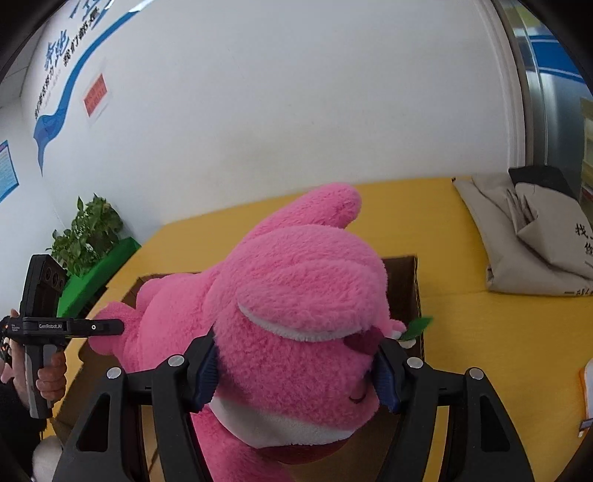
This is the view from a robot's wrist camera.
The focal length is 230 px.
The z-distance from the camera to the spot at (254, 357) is 8.0 centimetres.
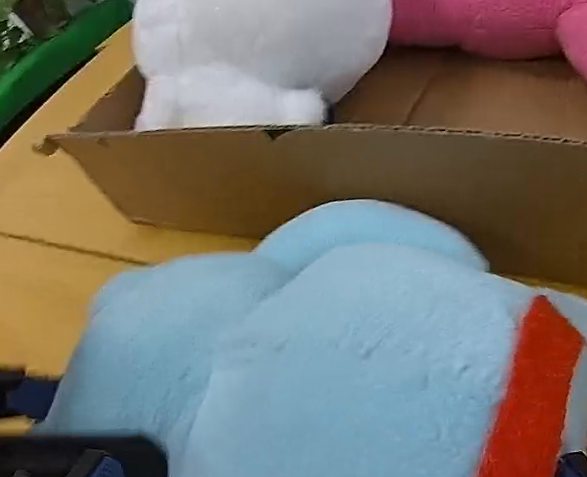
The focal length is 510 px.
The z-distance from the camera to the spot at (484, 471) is 9.0 centimetres.
